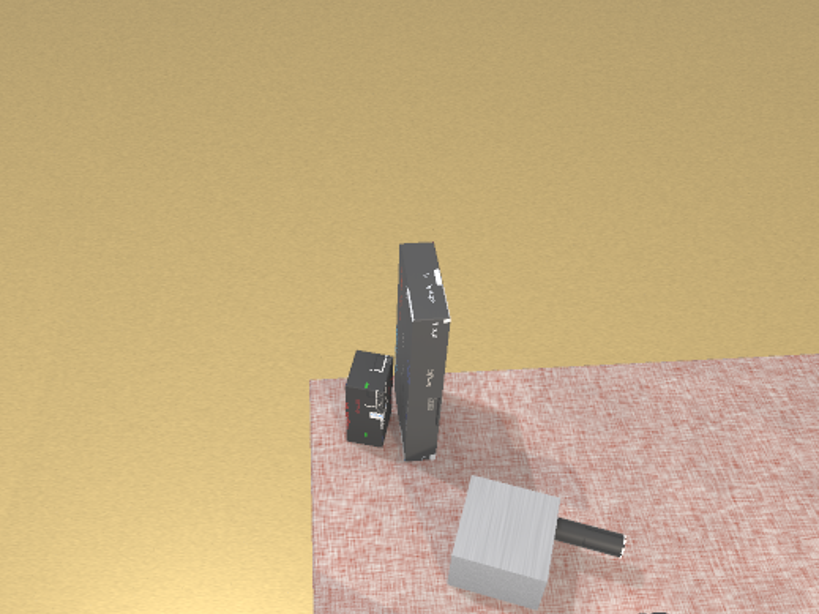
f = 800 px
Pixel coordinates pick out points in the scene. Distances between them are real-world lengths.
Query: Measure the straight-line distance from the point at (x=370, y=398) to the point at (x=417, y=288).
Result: 11.5 cm
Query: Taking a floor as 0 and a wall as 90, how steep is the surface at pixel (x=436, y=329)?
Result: 90 degrees
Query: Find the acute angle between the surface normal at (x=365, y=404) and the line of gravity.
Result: 90 degrees
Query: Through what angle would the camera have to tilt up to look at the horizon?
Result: 46 degrees
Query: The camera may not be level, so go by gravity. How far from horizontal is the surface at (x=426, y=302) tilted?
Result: 0 degrees
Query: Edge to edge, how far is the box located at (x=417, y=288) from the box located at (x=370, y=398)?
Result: 0.5 cm
